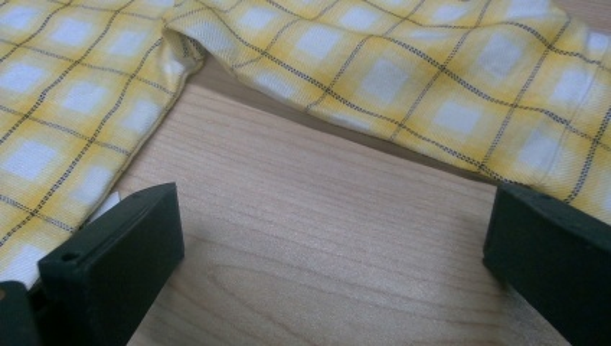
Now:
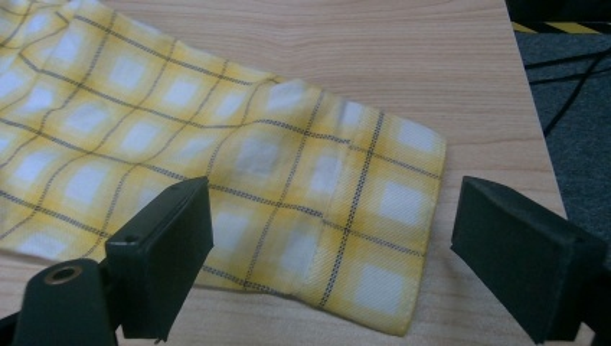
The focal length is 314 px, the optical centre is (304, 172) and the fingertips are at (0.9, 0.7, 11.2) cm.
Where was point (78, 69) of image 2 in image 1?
out of view
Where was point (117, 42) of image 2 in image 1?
out of view
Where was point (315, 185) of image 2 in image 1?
[559, 95]
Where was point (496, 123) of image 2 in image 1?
out of view
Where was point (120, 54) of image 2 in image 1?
out of view
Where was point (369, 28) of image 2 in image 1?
out of view
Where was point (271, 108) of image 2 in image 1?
[514, 16]
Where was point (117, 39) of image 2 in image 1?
out of view
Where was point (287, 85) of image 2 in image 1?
[530, 1]
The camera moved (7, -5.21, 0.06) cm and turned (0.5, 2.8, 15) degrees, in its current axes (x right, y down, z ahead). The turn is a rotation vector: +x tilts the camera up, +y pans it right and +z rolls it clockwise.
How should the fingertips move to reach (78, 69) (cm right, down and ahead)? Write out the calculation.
Same point in image 1: out of view, so can't triangulate
Estimated depth ≈ 14.7 cm
Right of the camera = (x - centre x) · depth / focal length = (78 - 304) · 14.7 / 314 = -10.6 cm
Down from the camera = (y - centre y) · depth / focal length = (69 - 172) · 14.7 / 314 = -4.8 cm
From the fingertips = (right, down, depth) - fingertips = (-10.6, -4.8, 14.7) - (0.9, 0.7, 11.2) = (-11.5, -5.5, 3.5) cm
Would the fingertips close on that exact spot? no
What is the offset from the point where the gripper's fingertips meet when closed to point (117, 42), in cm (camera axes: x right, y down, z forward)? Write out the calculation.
Same point in image 1: out of view, so can't triangulate
Estimated depth ≈ 15.1 cm
Right of the camera = (x - centre x) · depth / focal length = (117 - 304) · 15.1 / 314 = -9.0 cm
Down from the camera = (y - centre y) · depth / focal length = (42 - 172) · 15.1 / 314 = -6.3 cm
From the fingertips = (right, down, depth) - fingertips = (-9.0, -6.3, 15.1) - (0.9, 0.7, 11.2) = (-9.9, -7.0, 3.9) cm
Would the fingertips close on that exact spot? no
